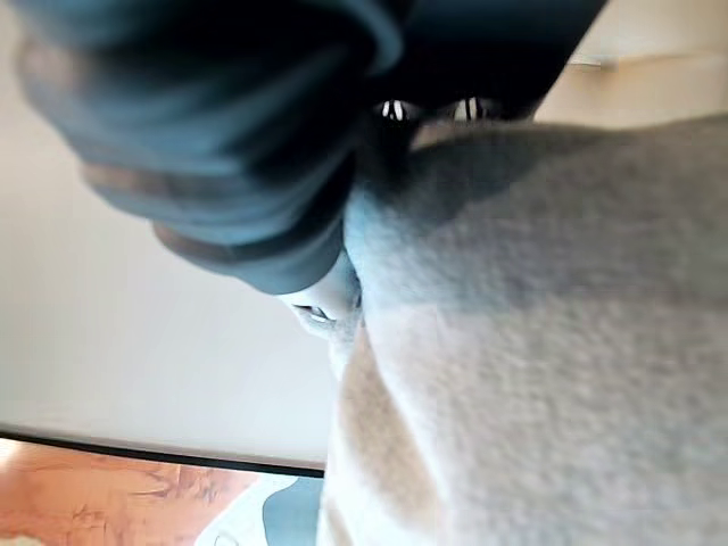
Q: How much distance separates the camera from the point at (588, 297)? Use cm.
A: 6.7 centimetres
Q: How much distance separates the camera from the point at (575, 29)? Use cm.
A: 6.2 centimetres
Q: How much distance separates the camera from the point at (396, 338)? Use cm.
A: 8.7 centimetres
